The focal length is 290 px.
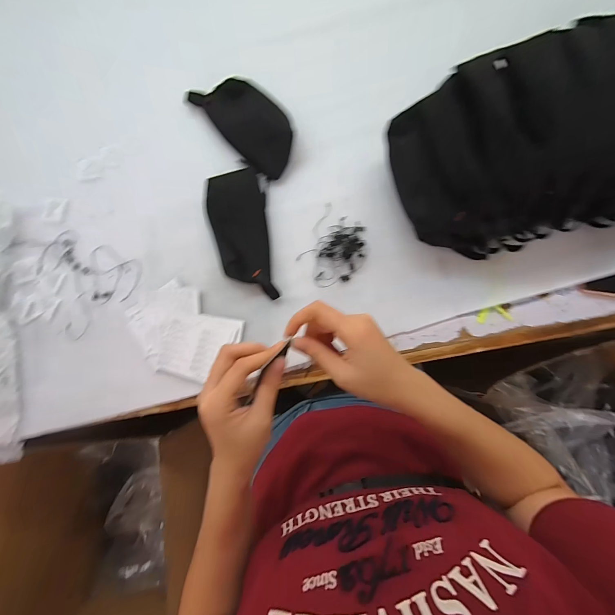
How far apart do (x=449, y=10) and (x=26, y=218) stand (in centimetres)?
93.4

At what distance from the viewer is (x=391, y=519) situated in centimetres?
25.3

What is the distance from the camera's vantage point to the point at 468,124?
0.344 metres

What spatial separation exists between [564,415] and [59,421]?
971 mm

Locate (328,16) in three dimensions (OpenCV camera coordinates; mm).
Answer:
(52, -711, 711)

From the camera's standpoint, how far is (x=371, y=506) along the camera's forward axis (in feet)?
0.922

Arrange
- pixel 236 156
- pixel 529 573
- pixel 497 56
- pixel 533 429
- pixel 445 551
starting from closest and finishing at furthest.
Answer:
pixel 529 573, pixel 445 551, pixel 497 56, pixel 236 156, pixel 533 429

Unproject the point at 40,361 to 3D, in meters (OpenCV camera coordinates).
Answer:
(-0.448, 0.091, 0.486)

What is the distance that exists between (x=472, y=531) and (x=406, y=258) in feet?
1.158

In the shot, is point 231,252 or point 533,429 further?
point 533,429

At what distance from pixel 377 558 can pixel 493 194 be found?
1.296 ft

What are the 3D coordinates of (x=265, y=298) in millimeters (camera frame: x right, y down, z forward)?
(-67, -15, 459)

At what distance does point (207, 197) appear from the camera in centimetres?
47.4

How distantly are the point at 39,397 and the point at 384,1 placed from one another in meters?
1.083

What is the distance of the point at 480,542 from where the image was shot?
217mm

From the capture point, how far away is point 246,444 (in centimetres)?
25.7

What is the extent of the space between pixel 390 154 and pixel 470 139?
11.2 cm

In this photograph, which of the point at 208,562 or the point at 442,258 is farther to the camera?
the point at 442,258

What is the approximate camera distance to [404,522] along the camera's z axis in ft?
0.803

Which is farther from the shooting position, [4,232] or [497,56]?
[4,232]

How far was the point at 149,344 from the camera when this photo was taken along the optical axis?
468 millimetres

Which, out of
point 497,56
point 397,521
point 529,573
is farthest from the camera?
point 497,56

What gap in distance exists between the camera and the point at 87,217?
1.678 feet
